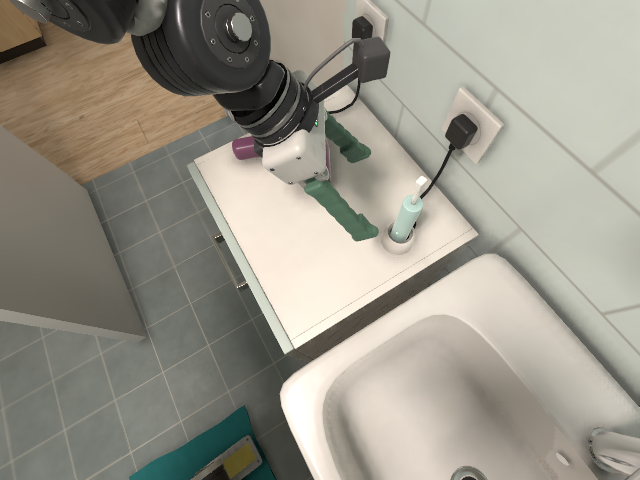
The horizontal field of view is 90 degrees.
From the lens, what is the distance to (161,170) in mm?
1671

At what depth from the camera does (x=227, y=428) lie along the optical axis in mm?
1198

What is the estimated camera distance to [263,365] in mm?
1284

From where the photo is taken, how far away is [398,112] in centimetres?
62.6

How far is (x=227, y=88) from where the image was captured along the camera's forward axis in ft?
0.71

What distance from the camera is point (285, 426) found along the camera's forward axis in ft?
3.93

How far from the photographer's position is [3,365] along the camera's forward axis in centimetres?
133.2

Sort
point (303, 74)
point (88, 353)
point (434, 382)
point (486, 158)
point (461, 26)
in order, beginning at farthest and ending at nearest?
point (88, 353) > point (434, 382) > point (486, 158) > point (461, 26) > point (303, 74)

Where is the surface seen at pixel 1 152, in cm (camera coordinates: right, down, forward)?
(-111.2, -30.5, 112.5)

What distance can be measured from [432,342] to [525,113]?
0.41 meters

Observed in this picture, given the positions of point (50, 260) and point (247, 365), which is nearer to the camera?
point (50, 260)

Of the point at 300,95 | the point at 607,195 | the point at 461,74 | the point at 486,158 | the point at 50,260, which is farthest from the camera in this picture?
the point at 50,260

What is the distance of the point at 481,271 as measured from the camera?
0.53 metres

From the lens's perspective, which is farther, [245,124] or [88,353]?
[88,353]

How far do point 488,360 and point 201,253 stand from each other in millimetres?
1268

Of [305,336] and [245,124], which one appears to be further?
[305,336]

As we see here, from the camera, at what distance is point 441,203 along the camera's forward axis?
0.61m

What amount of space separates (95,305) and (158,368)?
36.3cm

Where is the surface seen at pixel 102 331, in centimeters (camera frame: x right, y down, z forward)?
(-74.4, 31.3, 110.2)

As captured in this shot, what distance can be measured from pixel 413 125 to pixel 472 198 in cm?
17.4

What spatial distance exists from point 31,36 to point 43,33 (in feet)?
0.71

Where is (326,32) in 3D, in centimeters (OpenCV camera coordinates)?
(1.5, -46.6, 72.4)

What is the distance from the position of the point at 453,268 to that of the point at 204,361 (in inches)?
41.08
